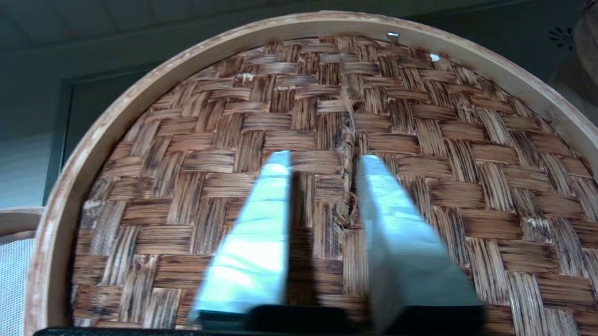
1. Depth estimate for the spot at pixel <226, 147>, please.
14.9 cm
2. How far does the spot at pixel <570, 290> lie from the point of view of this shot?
11.3 cm
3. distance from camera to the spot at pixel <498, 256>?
11.9 cm
